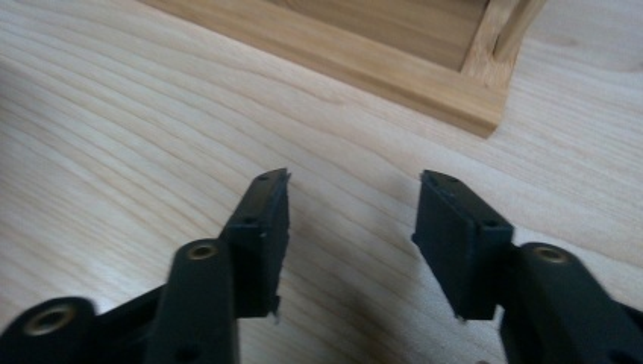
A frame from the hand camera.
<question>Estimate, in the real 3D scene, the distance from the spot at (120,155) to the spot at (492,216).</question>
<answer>Around 12.7 cm</answer>
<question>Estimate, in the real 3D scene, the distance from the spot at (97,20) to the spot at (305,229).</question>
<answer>Around 14.7 cm</answer>
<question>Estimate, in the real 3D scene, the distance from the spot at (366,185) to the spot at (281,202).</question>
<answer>Around 4.8 cm</answer>
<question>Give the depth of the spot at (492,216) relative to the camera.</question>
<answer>Around 7.1 cm</answer>
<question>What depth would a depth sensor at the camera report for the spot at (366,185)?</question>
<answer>Around 12.4 cm</answer>
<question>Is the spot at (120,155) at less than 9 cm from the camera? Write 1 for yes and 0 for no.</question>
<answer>0</answer>
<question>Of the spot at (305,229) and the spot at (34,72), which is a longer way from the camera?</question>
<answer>The spot at (34,72)</answer>
